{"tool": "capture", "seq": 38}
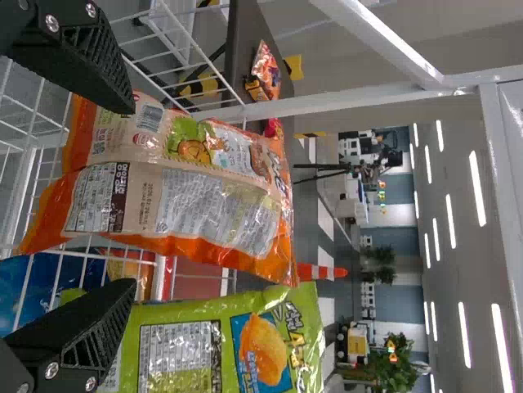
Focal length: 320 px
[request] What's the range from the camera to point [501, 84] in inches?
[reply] 11.5 inches
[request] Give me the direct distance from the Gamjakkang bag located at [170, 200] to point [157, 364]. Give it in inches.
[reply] 5.1 inches
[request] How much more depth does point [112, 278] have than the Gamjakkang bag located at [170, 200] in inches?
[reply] 3.5 inches
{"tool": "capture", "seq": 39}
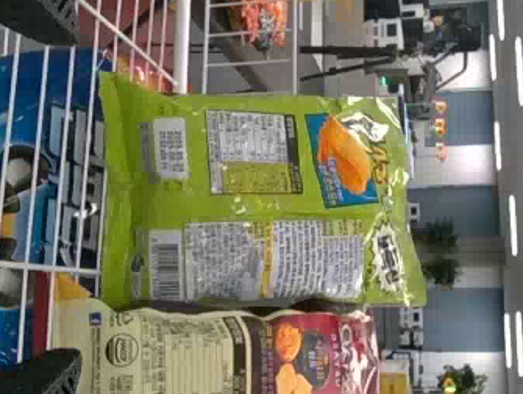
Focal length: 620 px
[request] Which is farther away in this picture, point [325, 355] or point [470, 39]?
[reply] point [470, 39]
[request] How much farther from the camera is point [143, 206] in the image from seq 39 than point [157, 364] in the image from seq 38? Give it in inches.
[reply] 5.8 inches
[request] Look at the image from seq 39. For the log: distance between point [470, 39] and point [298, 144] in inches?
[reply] 78.8 inches
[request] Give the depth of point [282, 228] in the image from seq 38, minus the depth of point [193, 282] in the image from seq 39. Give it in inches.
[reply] -3.7 inches
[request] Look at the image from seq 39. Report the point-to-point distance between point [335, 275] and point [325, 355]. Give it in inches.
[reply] 2.1 inches
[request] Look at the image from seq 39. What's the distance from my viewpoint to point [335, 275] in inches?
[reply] 16.8 inches
